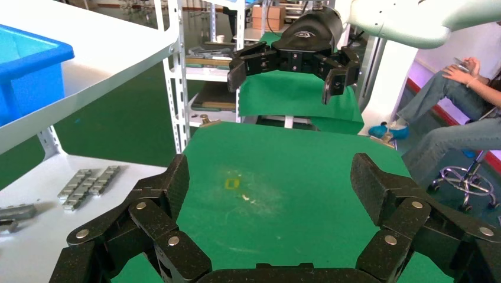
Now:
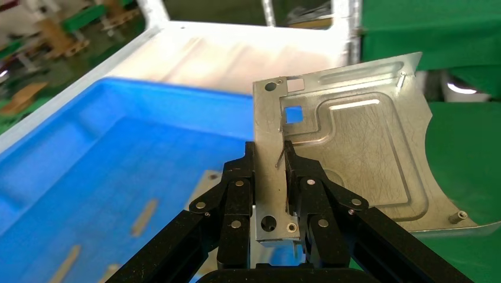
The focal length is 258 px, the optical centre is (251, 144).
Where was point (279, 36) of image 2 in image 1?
[100, 22]
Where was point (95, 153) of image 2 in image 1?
out of view
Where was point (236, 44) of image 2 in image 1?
[46, 17]
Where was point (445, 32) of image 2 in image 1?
[290, 79]
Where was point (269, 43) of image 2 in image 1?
[85, 24]
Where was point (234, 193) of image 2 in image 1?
on the gripper
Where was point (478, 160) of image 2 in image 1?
[275, 162]
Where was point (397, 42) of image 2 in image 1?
[257, 80]
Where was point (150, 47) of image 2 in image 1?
out of view
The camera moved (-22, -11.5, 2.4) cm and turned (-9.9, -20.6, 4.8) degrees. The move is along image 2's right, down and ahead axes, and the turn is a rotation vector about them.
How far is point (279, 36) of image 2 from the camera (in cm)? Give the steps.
Same point in image 1: (100, 22)
Lens distortion: small
Without the rotation = (100, 22) rotated by (9.9, 20.6, -4.8) degrees = (188, -7)
Parallax in x = 188 − 279 = -91 px
Pixels from centre = 188 − 251 = -63 px
Depth = (focal length × move right − pixels from centre × move ahead) ÷ parallax = (258 × (-22) − (-63) × 2.4) ÷ (-91) = (-5676 − (-151.2)) ÷ (-91) = -5524.8 ÷ (-91) = 60.7 cm
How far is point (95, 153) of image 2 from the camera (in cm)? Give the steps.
Same point in image 1: out of view, so can't triangulate
Depth by eye ≈ 39.3 cm
